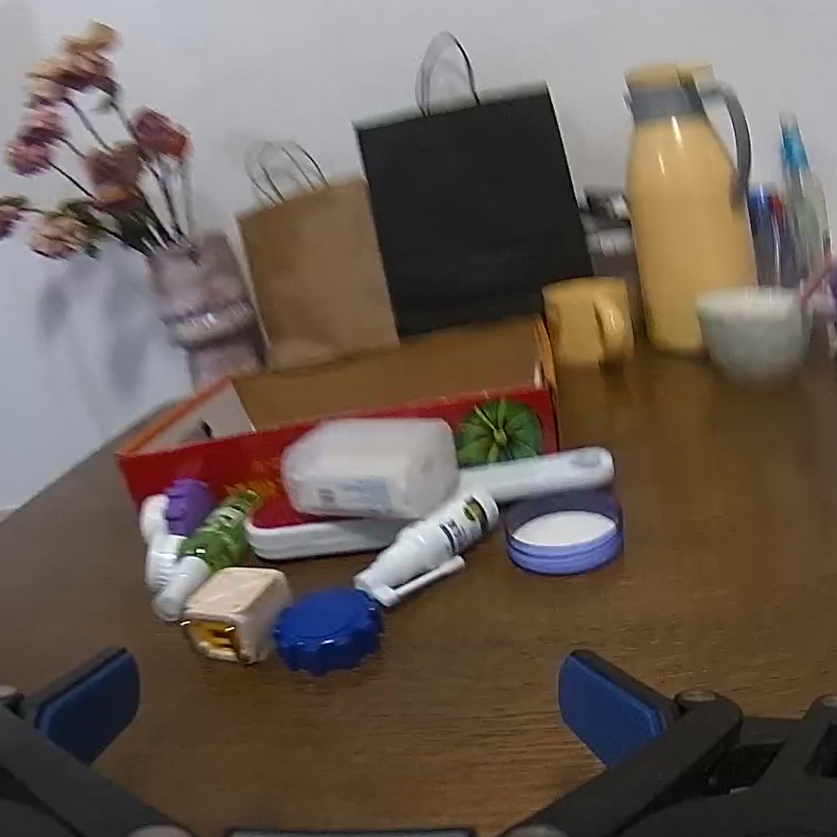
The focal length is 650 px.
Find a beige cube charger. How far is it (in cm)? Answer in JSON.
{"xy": [235, 614], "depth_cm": 30.8}
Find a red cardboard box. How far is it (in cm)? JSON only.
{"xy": [194, 463], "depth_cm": 45.9}
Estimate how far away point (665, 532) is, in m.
0.330
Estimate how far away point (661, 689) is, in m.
0.230
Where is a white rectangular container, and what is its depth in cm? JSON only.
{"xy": [369, 467], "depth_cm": 34.9}
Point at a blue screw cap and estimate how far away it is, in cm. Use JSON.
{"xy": [328, 629], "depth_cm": 30.2}
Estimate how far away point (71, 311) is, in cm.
104.4
